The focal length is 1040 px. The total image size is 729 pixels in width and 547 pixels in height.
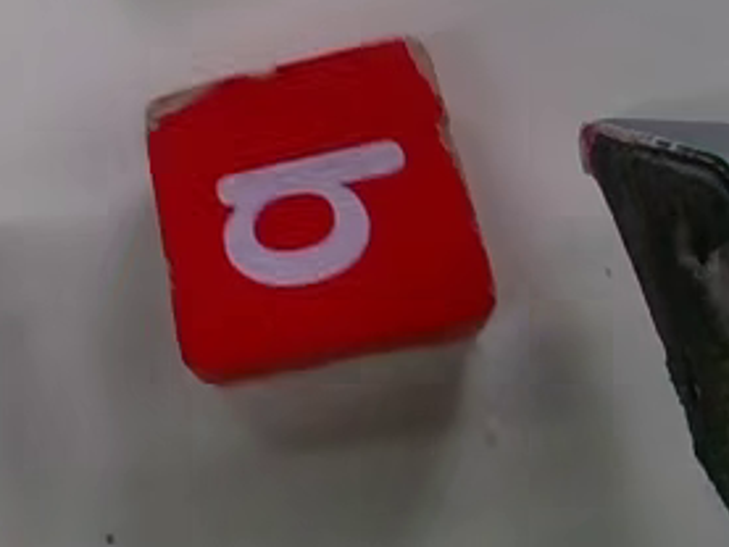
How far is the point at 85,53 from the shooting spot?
0.398 feet

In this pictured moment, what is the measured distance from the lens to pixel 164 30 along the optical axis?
0.122 metres

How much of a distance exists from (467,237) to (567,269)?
0.055 ft

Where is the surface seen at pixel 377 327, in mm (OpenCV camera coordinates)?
(1, 5, 103)

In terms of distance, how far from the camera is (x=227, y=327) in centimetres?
10.2

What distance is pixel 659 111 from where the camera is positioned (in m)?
0.122

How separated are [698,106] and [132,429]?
0.072 metres

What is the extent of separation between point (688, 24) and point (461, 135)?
0.030 meters

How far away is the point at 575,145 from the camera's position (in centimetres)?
12.1

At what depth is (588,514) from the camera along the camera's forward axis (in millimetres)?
110

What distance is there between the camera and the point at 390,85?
0.110 m

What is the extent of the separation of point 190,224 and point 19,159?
0.089ft

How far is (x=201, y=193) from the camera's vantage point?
10.6cm

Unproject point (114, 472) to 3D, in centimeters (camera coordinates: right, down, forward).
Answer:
(-2.6, 2.1, 10.9)

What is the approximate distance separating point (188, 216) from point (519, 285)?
0.121ft

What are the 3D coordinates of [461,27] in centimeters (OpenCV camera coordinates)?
(1.1, -2.9, 12.4)

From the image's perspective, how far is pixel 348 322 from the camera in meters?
0.103

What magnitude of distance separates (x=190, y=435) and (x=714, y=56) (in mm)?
73
